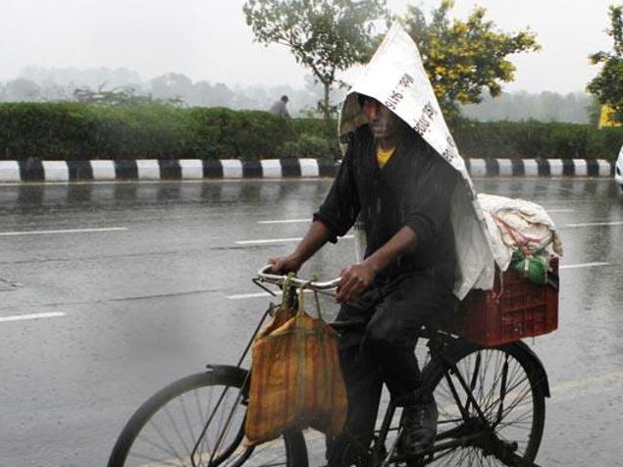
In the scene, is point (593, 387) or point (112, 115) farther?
point (112, 115)

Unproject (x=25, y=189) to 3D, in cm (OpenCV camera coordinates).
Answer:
(-372, -57, 1498)

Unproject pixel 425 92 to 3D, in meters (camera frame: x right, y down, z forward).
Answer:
(0.38, -0.46, 3.73)

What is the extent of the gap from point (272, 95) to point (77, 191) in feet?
40.0

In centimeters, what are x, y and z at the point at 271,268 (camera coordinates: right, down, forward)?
(-14, 12, 387)

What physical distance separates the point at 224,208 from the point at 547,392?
949cm

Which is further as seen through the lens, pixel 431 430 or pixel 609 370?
pixel 609 370

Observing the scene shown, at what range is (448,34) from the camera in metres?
22.7

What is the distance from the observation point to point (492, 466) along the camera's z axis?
14.6ft

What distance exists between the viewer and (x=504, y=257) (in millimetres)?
3943

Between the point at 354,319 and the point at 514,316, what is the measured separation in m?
0.60

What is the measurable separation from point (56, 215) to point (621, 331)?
6892 mm

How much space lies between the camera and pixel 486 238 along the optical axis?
3921mm

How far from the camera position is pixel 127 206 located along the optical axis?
1358 centimetres

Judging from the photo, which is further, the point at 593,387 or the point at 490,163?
the point at 490,163

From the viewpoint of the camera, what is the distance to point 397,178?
3.86 metres

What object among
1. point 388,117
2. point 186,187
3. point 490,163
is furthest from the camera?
point 490,163

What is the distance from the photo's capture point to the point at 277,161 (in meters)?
19.0

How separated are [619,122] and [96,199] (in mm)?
15848

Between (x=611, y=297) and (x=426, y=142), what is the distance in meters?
5.60

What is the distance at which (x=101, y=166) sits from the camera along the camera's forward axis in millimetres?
17098

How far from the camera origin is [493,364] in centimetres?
436

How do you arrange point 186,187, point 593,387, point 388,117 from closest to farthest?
point 388,117
point 593,387
point 186,187
